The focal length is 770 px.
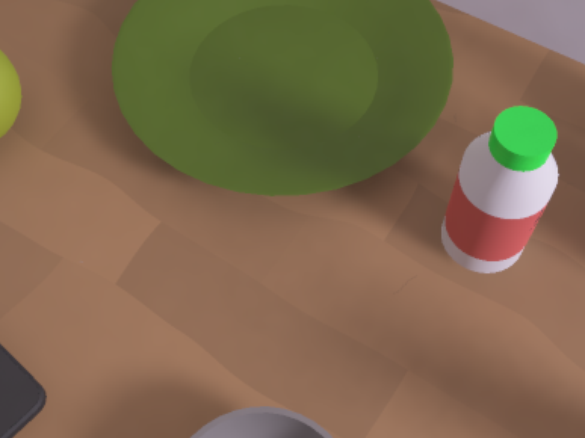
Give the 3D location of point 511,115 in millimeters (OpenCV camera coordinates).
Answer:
(106, -50, 369)

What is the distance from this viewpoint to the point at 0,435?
0.39 metres

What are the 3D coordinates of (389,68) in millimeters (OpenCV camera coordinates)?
(65, -101, 511)

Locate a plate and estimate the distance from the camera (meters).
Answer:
(281, 67), 0.517 meters

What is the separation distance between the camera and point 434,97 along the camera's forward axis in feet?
1.58

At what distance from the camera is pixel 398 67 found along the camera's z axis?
509 millimetres

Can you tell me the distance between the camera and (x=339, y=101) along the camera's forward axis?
0.50 metres

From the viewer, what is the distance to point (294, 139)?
0.49 m

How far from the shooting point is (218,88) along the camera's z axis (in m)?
0.51

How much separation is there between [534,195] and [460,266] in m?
0.08

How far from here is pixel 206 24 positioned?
1.753ft

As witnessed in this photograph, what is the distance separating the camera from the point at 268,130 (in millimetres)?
490
